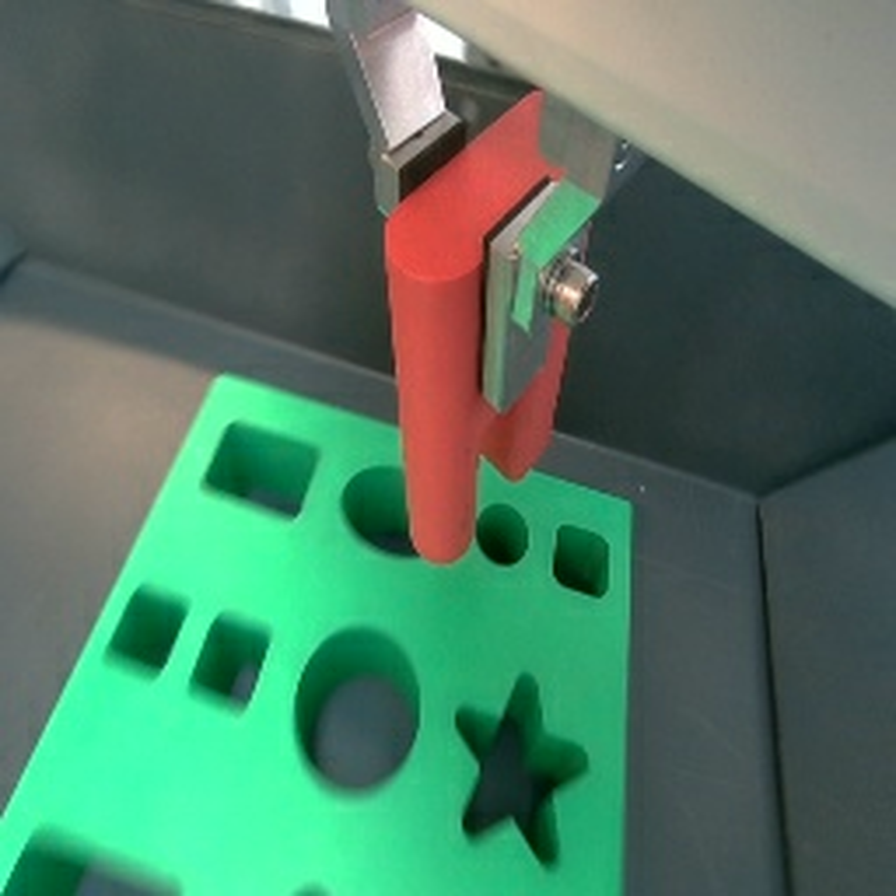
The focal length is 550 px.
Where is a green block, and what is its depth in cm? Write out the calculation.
Location: (271, 575)
Edge pixels: (92, 637), (628, 637)
Size in pixels = 628 - 92 = 536 px
Actual size ≈ 23.7 cm
Distance = focal length * actual size / size in pixels = 550 * 23.7 / 536 = 24.3 cm
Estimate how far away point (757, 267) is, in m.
0.28
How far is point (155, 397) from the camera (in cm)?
35.6
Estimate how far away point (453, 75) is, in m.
0.28
